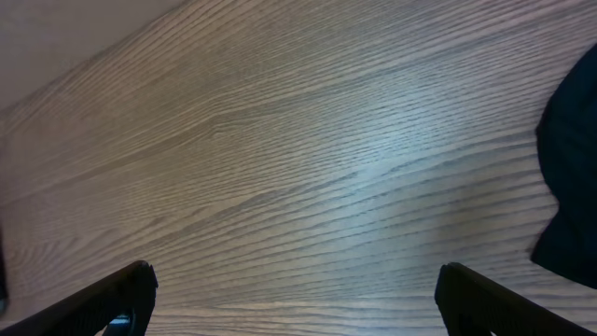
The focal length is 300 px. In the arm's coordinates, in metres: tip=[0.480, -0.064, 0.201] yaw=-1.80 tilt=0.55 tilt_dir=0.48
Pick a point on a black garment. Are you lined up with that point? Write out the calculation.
Black garment: at (564, 252)
Going straight down, the gripper lands at: (378, 200)
Offset right in the image ≈ 0.141 m
Offset up in the image ≈ -0.032 m
Image right, in the arm's axes = (cos(yaw), sin(yaw)) = (cos(-1.80), sin(-1.80)) = (-0.227, -0.974)
Image up, in the arm's axes = (-sin(yaw), cos(yaw)) = (0.974, -0.227)
Move = offset right · image right + offset up · image up = 0.141 · (-0.227, -0.974) + (-0.032) · (0.974, -0.227) = (-0.063, -0.130) m
Target = tip + move = (0.480, -0.064) + (-0.063, -0.130) = (0.417, -0.194) m
Distance to move = √((-0.063)² + (-0.130)²) = 0.144 m
Lined up (within 0.02 m)? 0.144 ≥ 0.02, so no
